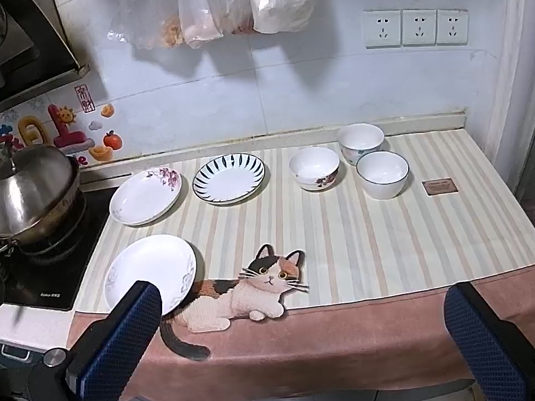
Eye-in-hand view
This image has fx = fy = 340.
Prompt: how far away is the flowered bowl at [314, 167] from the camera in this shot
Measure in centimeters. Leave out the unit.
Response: 76.1

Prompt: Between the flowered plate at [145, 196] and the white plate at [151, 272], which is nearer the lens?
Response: white plate

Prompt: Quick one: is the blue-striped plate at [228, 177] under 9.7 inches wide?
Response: Yes.

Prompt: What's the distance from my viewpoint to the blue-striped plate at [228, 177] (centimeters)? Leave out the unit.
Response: 81.3

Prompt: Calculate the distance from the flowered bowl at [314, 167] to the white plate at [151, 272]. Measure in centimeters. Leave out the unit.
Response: 42.1

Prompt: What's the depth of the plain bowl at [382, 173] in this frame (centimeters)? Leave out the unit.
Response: 70.8

